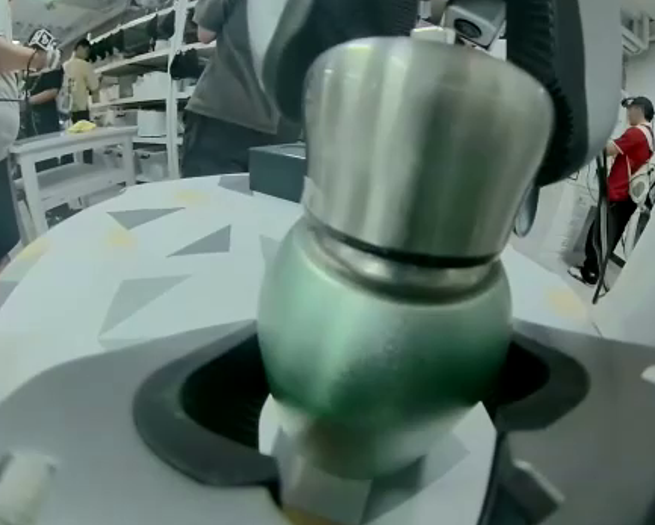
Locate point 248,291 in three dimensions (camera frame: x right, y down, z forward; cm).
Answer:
(-5.9, 2.3, 17.6)

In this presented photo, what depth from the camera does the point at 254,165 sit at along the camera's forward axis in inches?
13.17

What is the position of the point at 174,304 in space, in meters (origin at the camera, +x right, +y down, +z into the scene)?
(-0.108, 0.034, 0.156)

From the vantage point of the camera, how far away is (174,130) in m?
1.751

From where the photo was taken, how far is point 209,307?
15.8 cm

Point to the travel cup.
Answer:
(384, 309)

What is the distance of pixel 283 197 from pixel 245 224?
99mm

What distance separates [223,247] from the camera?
0.722ft

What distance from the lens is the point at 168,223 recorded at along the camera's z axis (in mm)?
249

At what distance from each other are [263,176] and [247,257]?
0.181 meters

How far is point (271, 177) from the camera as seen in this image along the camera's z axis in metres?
0.332

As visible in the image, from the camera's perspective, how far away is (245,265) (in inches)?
7.93

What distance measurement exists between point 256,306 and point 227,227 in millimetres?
130

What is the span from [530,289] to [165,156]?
9.029 feet

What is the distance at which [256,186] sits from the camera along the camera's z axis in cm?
35.4
